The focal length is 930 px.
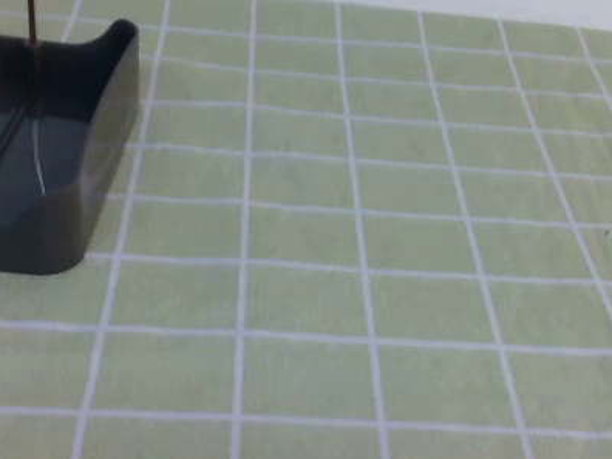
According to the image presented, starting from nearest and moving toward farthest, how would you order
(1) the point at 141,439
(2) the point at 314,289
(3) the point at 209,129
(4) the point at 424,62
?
(1) the point at 141,439
(2) the point at 314,289
(3) the point at 209,129
(4) the point at 424,62

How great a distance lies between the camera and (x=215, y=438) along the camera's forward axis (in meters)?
0.30

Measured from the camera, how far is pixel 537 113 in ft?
1.60

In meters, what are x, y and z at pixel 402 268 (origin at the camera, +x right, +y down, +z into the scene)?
(0.039, 0.016, 0.381)

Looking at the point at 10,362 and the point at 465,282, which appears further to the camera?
the point at 465,282

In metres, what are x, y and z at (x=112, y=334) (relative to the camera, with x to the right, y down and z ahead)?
(-0.069, 0.038, 0.336)

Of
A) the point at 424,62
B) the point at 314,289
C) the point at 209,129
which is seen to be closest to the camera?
the point at 314,289

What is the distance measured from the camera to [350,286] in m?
0.37

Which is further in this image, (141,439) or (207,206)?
(207,206)

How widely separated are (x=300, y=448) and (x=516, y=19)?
0.35m

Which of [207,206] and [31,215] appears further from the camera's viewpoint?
[207,206]

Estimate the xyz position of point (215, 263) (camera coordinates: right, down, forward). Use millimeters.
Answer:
(-36, 13, 371)

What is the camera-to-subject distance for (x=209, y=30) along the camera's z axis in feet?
1.70

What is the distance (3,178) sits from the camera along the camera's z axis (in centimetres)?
39.8

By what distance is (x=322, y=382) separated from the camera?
0.33 m

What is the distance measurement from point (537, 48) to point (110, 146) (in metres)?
0.27

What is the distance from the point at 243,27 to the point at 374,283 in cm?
21.0

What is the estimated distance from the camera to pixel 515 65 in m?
0.53

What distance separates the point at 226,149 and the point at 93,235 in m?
0.08

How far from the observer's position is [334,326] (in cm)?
35.1

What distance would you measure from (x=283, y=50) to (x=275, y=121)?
0.228 feet

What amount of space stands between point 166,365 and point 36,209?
2.87 inches

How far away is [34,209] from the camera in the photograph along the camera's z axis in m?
0.34
